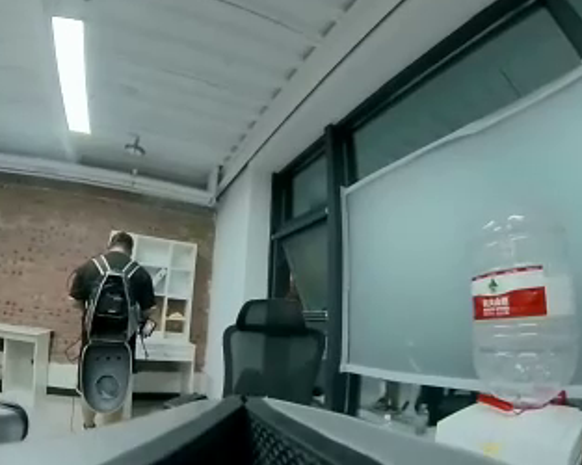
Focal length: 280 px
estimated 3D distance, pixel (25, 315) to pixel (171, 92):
8.9 ft.
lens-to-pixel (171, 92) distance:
6.9 ft.
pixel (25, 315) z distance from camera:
6.8 ft.
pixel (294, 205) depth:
9.0 ft.
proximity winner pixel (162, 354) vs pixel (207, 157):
Pixel (162, 354).
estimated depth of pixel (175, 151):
9.5 ft.
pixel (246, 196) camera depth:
9.1 ft.
